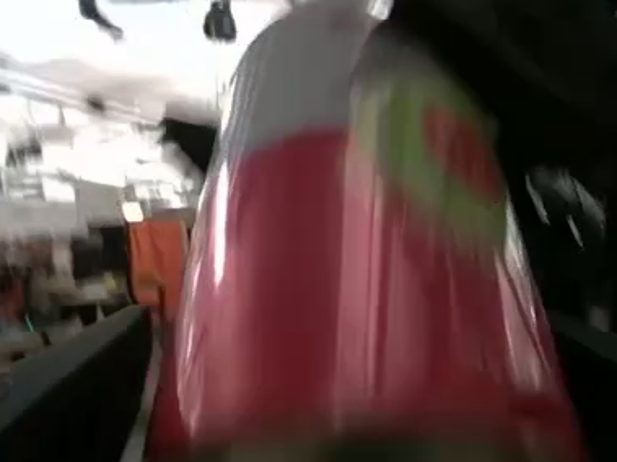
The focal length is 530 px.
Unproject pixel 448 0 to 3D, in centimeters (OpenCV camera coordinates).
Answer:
(3.0, -4.9, 11.4)

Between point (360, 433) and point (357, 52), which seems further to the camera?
point (357, 52)

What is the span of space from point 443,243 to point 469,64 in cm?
5.6

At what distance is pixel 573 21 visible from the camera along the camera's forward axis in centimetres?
14.5

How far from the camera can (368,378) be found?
0.228 ft

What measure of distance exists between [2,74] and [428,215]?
391.2 cm

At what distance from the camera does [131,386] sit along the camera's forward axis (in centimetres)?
9.3

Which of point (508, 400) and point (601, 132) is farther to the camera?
point (601, 132)

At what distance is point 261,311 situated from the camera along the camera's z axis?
7.4cm

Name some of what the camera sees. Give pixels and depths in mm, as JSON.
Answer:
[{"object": "can", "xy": [373, 267], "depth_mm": 77}]

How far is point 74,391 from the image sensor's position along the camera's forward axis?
2.87 inches

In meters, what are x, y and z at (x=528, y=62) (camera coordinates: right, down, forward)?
(0.051, -0.039, 0.126)

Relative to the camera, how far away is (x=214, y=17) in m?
3.54

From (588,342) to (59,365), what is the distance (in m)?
0.08

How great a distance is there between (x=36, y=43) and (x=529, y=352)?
12.062 ft

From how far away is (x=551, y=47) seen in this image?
0.14 m

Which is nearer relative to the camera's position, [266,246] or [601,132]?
[266,246]

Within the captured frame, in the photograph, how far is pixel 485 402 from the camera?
6.8 centimetres
